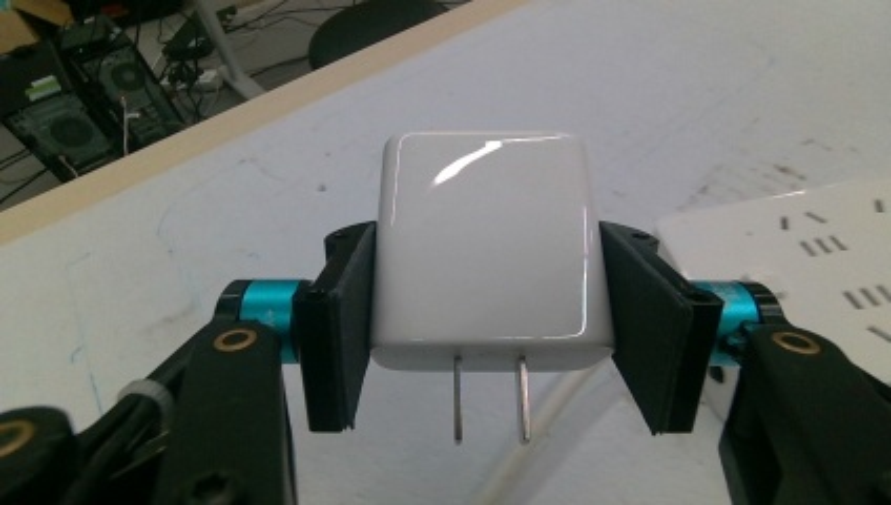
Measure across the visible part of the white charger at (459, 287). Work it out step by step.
Actual size ~ 4.2 cm
Endpoints: (375, 287), (606, 287)
Size in the image = 606 - 375 = 231 px
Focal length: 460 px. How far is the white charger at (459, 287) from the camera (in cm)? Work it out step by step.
Distance = focal length * actual size / size in the image = 460 * 4.2 / 231 = 8.4 cm
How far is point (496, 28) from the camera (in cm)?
39.2
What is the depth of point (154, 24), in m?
2.119
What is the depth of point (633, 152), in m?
0.276
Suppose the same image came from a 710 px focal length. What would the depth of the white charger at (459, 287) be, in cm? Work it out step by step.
Distance = focal length * actual size / size in the image = 710 * 4.2 / 231 = 12.9 cm
